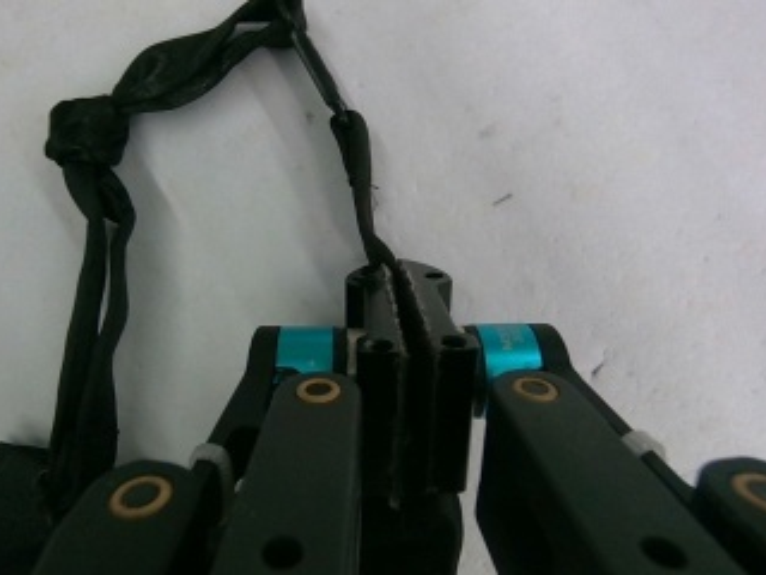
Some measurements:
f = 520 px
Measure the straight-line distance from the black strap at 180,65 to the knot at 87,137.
25 mm.
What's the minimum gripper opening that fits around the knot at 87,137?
16 mm.
